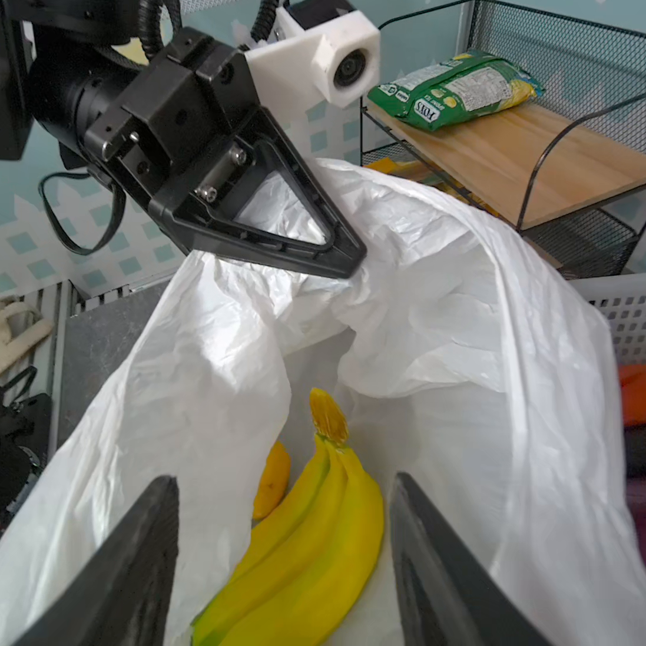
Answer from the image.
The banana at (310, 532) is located 202 millimeters from the end effector's fingertips.
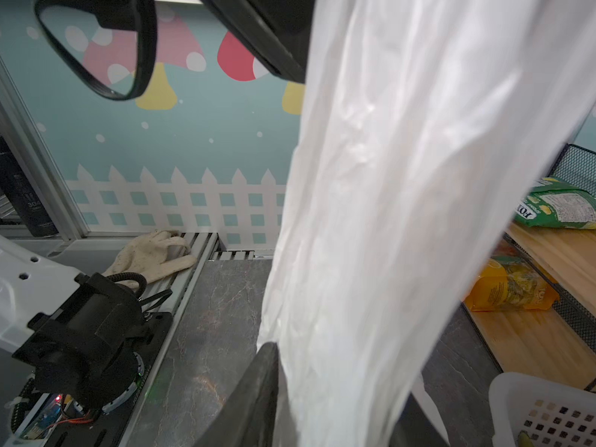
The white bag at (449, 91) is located 90 millimeters from the end effector's fingertips.
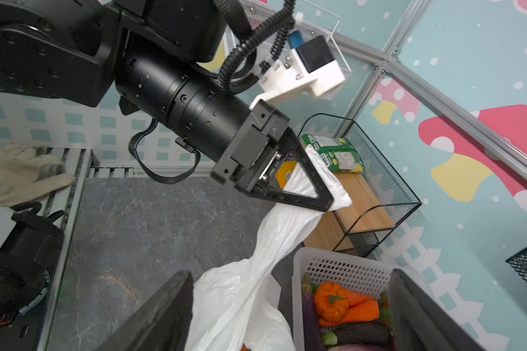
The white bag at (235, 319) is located 190 millimeters from the end effector's fingertips.
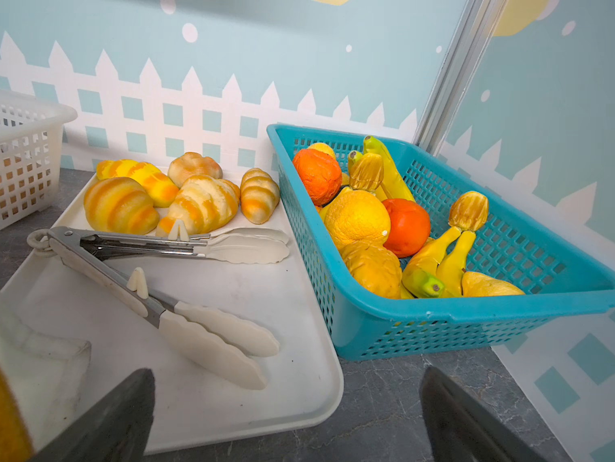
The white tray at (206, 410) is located 128 millimeters from the end effector's fingertips.
